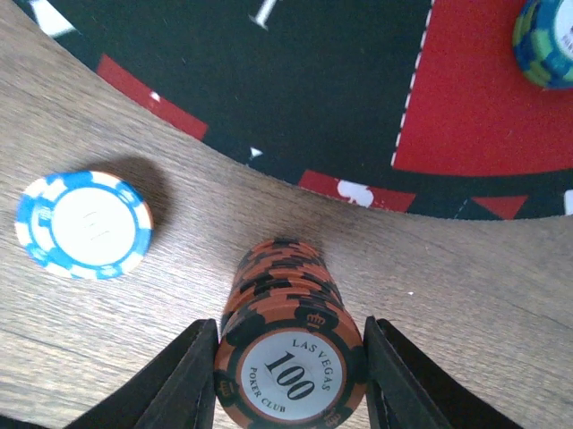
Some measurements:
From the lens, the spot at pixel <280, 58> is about 12.9 cm away.
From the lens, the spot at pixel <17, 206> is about 13.7 cm away.
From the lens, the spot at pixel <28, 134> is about 13.2 cm away.
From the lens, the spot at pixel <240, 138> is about 13.4 cm away.
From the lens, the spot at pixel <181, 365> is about 6.8 cm away.
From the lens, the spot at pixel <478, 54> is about 13.2 cm away.
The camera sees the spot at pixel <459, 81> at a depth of 13.4 cm.
